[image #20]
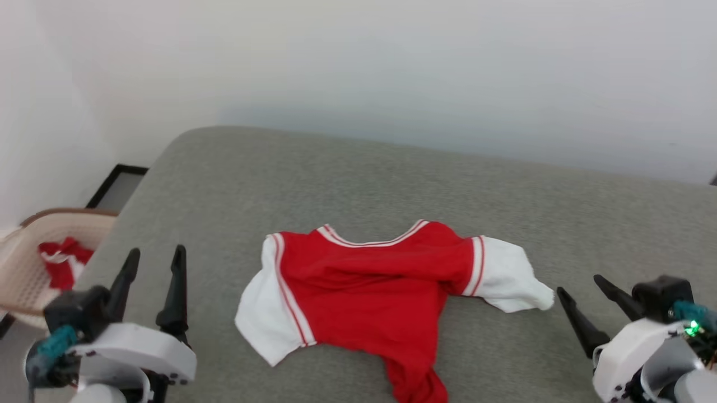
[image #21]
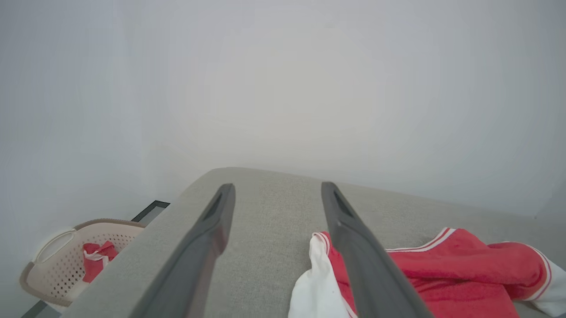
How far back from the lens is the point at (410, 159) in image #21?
24.4 in
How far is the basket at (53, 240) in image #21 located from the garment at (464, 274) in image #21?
33.5 in
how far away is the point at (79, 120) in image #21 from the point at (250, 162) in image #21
18.5 in
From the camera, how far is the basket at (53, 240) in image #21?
20.7 in
